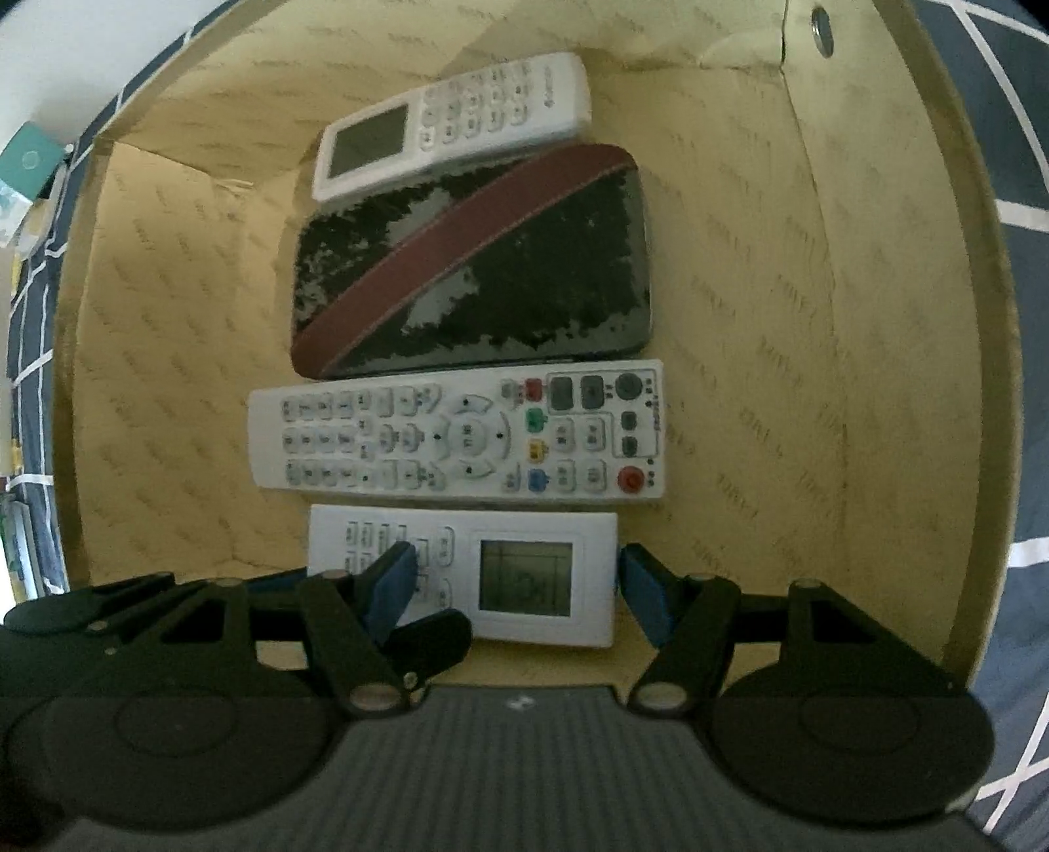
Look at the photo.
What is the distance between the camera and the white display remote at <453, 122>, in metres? 0.163 metres, roughly.
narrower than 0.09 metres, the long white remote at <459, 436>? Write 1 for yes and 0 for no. 1
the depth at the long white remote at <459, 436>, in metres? Its depth is about 0.165 metres.
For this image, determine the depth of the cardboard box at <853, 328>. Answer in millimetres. The cardboard box at <853, 328> sits about 129 millimetres away.
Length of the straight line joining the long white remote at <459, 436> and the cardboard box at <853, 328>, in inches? 5.6 inches or so.
